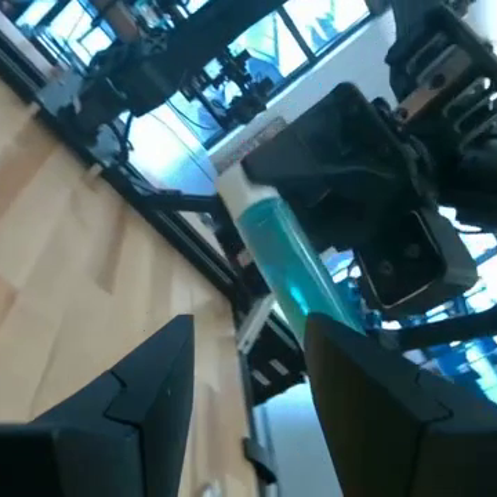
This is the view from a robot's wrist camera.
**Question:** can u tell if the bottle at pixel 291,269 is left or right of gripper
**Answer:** Right.

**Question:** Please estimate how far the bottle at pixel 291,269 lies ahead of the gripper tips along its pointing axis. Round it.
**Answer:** 7 centimetres.

